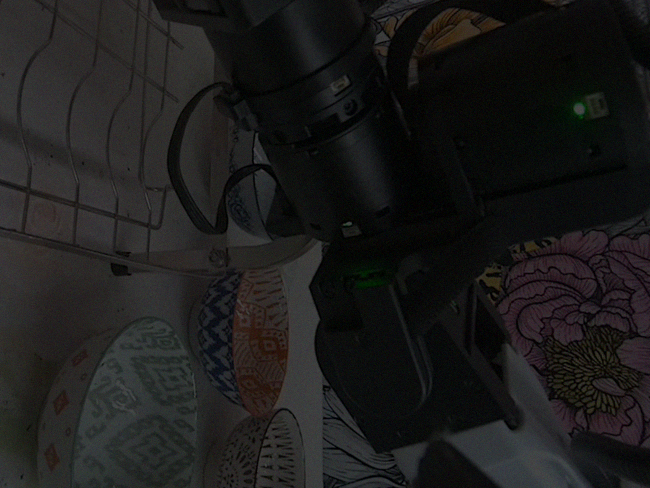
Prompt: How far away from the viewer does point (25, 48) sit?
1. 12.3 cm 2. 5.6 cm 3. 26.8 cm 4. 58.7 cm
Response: 3.

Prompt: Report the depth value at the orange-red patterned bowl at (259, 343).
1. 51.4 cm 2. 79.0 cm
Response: 1.

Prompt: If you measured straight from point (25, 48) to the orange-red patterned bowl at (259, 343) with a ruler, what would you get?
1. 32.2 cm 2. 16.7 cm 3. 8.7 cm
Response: 1.

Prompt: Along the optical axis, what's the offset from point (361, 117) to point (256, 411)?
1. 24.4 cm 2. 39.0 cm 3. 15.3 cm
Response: 1.

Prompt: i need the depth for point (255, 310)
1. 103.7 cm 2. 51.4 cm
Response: 2.

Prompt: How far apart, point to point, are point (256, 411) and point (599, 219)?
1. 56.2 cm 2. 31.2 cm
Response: 2.

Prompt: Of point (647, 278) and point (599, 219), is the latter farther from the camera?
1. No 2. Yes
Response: 1.

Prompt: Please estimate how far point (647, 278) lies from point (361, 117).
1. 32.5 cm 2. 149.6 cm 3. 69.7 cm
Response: 3.

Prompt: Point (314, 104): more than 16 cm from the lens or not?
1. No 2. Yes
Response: 2.

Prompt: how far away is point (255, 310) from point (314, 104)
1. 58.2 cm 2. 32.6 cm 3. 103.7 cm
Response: 2.

